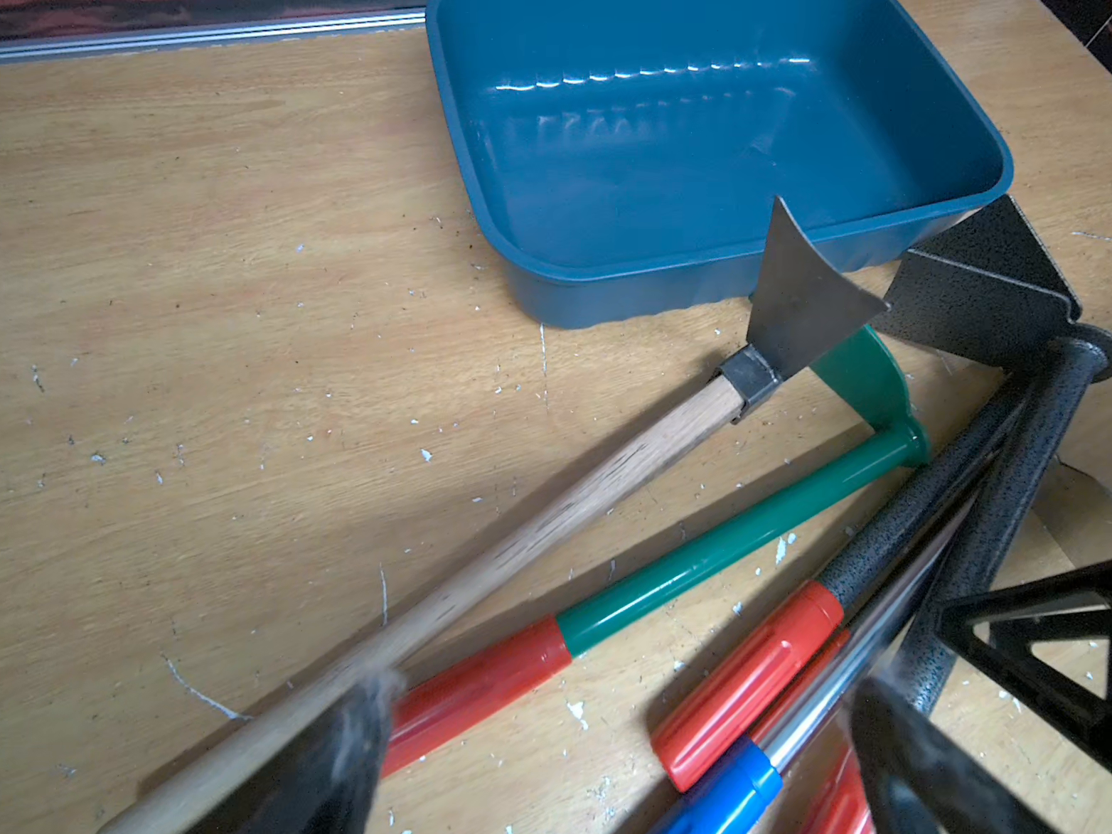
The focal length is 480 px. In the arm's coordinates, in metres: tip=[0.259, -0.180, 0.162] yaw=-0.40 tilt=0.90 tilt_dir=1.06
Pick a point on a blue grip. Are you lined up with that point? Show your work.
Blue grip: at (715, 798)
Going straight down, the gripper lands at: (559, 676)
Offset right in the image ~ 0.068 m
Offset up in the image ~ -0.045 m
Image right, in the arm's axes = (cos(yaw), sin(yaw)) = (cos(-0.40), sin(-0.40)) = (0.921, -0.389)
Image up, in the arm's axes = (-sin(yaw), cos(yaw)) = (0.389, 0.921)
Move = offset right * image right + offset up * image up = 0.068 * (0.921, -0.389) + (-0.045) * (0.389, 0.921) = (0.045, -0.068) m
Goal = tip + move = (0.259, -0.180) + (0.045, -0.068) = (0.304, -0.248) m
Distance to move = sqrt(0.045**2 + (-0.068)**2) = 0.082 m
Lined up (within 0.02 m)? 0.082 >= 0.02, so no
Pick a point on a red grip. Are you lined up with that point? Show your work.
Red grip: at (508, 687)
Going straight down, the gripper lands at: (559, 676)
Offset right in the image ~ -0.024 m
Offset up in the image ~ -0.004 m
Image right, in the arm's axes = (cos(yaw), sin(yaw)) = (cos(-0.40), sin(-0.40)) = (0.921, -0.389)
Image up, in the arm's axes = (-sin(yaw), cos(yaw)) = (0.389, 0.921)
Move = offset right * image right + offset up * image up = -0.024 * (0.921, -0.389) + (-0.004) * (0.389, 0.921) = (-0.024, 0.006) m
Goal = tip + move = (0.259, -0.180) + (-0.024, 0.006) = (0.235, -0.174) m
Distance to move = sqrt((-0.024)**2 + 0.006**2) = 0.025 m
Lined up (within 0.02 m)? 0.025 >= 0.02, so no
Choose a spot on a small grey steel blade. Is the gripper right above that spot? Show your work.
Small grey steel blade: at (809, 302)
Going straight down, the gripper lands at: (559, 676)
Offset right in the image ~ 0.103 m
Offset up in the image ~ 0.147 m
Image right, in the arm's axes = (cos(yaw), sin(yaw)) = (cos(-0.40), sin(-0.40)) = (0.921, -0.389)
Image up, in the arm's axes = (-sin(yaw), cos(yaw)) = (0.389, 0.921)
Move = offset right * image right + offset up * image up = 0.103 * (0.921, -0.389) + 0.147 * (0.389, 0.921) = (0.152, 0.095) m
Goal = tip + move = (0.259, -0.180) + (0.152, 0.095) = (0.411, -0.085) m
Distance to move = sqrt(0.152**2 + 0.095**2) = 0.179 m
Lined up (within 0.02 m)? 0.179 >= 0.02, so no
